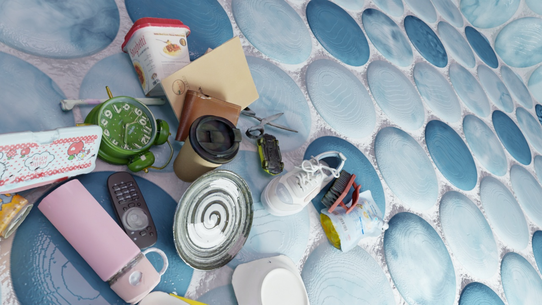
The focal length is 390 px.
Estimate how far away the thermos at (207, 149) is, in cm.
69.5
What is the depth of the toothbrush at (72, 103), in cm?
71.5
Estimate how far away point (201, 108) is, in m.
0.746
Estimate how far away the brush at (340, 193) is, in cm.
90.0
